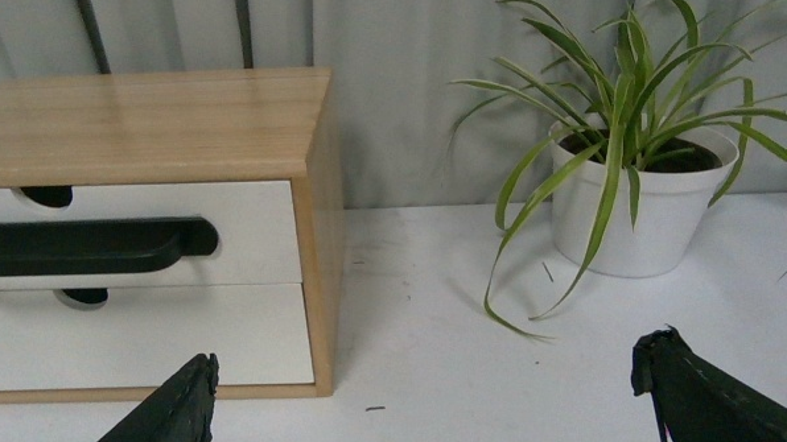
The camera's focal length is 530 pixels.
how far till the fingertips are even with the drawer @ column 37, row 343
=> 23.0 cm.
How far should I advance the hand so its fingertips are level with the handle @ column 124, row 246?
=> 20.4 cm.
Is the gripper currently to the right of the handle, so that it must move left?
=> Yep.
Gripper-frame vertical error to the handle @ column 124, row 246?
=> 9.8 cm down.
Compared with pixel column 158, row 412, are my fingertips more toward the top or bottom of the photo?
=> Top.
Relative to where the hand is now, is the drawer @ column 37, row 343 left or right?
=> Left.
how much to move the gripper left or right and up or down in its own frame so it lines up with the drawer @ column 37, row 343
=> 26.1 cm to the left, 20.1 cm down.
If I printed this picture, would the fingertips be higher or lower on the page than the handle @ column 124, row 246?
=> Lower.
